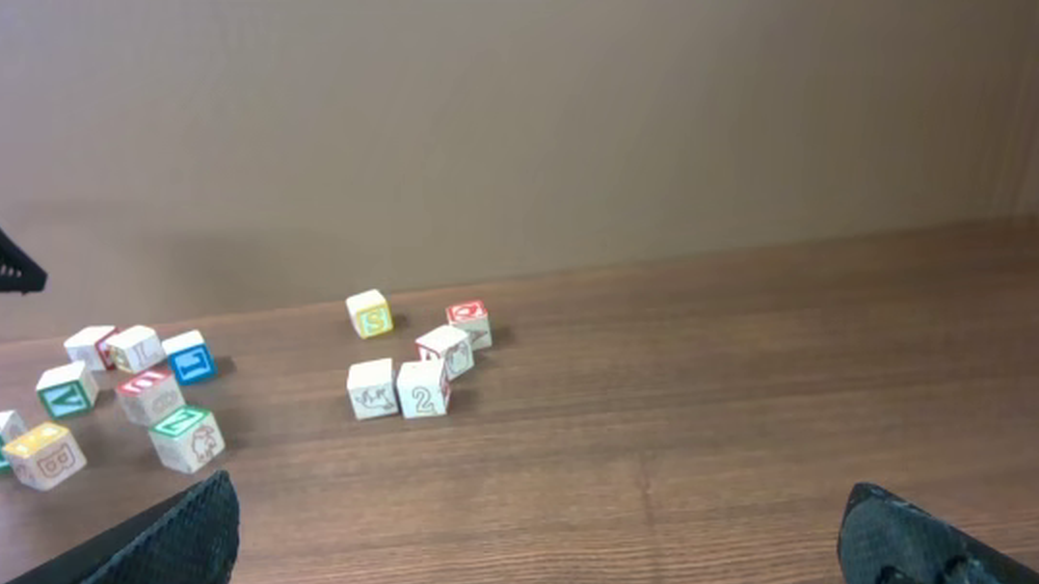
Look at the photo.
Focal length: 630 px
What's the pale cube near <187, 438>'s width?
approximately 4.2 centimetres
